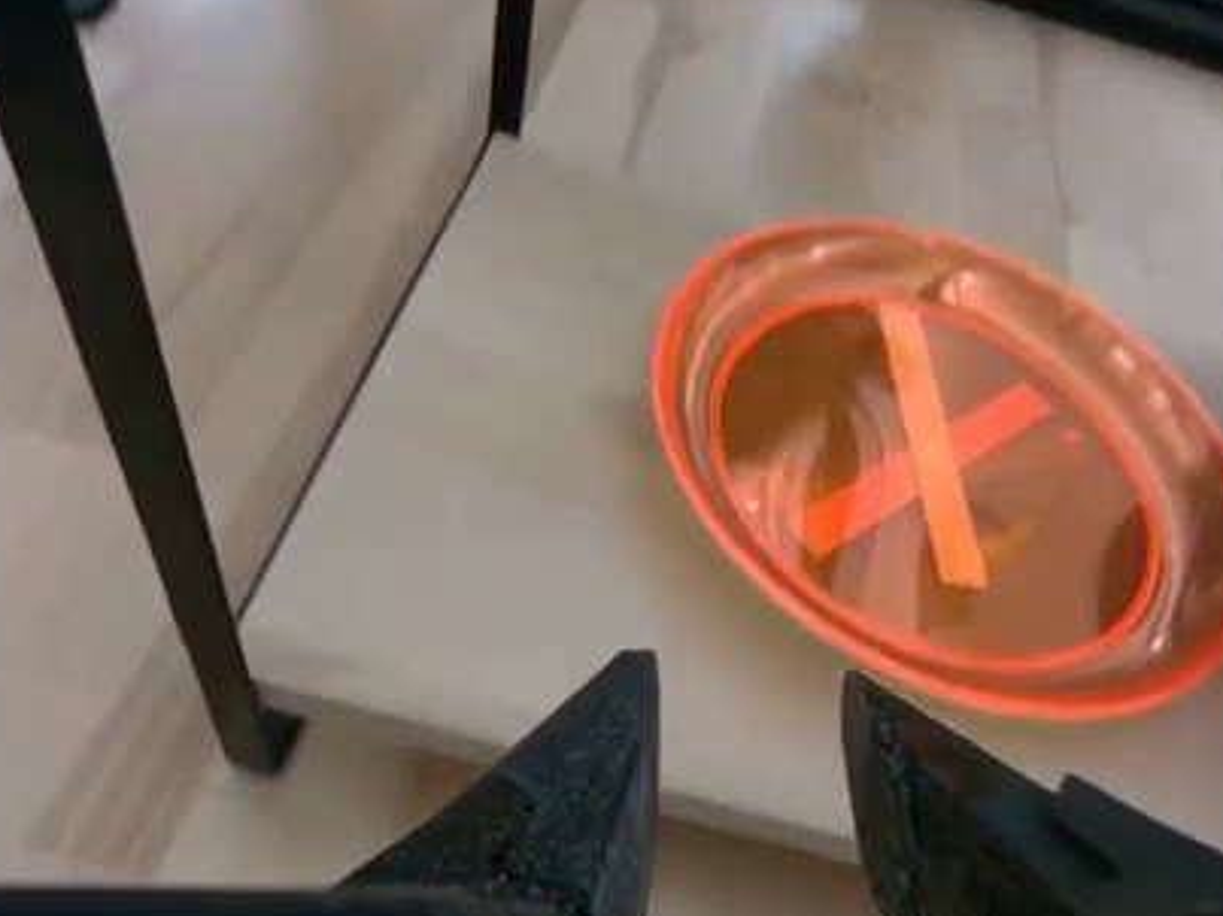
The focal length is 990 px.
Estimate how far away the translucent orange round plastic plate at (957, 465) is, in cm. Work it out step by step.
True span ≈ 15.3 cm
Opposite edges: (688, 284), (1221, 653)
Apparent span = sqrt((1221 - 688)^2 + (653 - 284)^2) = 648 px
Distance = focal length * true span / apparent span = 990 * 15.3 / 648 = 23.4 cm
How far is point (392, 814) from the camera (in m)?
0.220
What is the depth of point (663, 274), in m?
0.283
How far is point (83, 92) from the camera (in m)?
0.094
